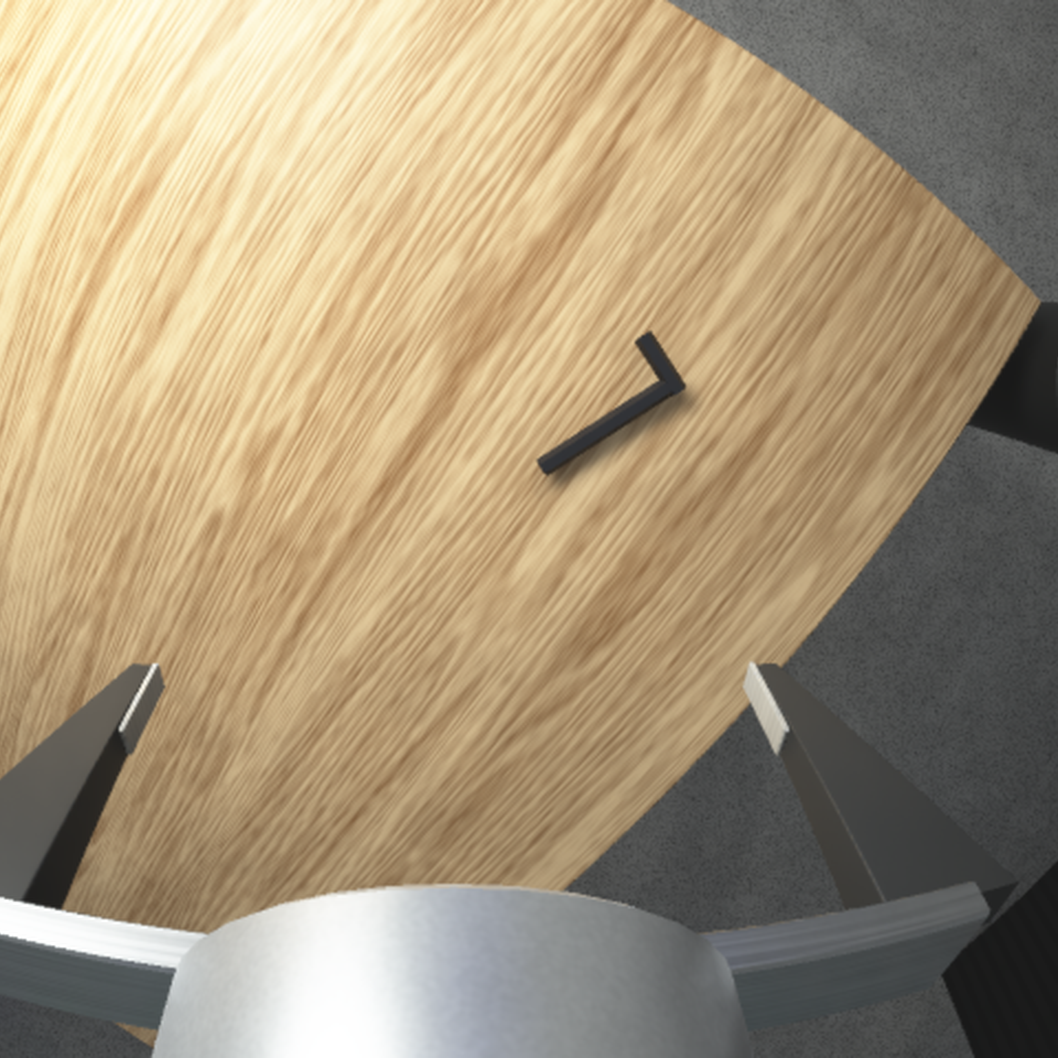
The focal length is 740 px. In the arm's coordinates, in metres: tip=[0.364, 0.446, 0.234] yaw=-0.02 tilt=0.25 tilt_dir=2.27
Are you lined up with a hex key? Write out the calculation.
Hex key: at (624, 411)
Spot straight below the gripper: (537, 451)
Gap right in the image ≈ 0.042 m
Gap up in the image ≈ 0.022 m
Image right, in the arm's axes = (cos(yaw), sin(yaw)) = (cos(-0.02), sin(-0.02)) = (1.000, -0.020)
Image up, in the arm's axes = (-sin(yaw), cos(yaw)) = (0.020, 1.000)
Move = gap right × image right + gap up × image up = 0.042 × (1.000, -0.020) + 0.022 × (0.020, 1.000) = (0.042, 0.021) m
Target = tip + move = (0.364, 0.446) + (0.042, 0.021) = (0.406, 0.467) m
Distance to move = √(0.042² + 0.021²) = 0.047 m
Lined up (within 0.02 m)? 0.047 ≥ 0.02, so no
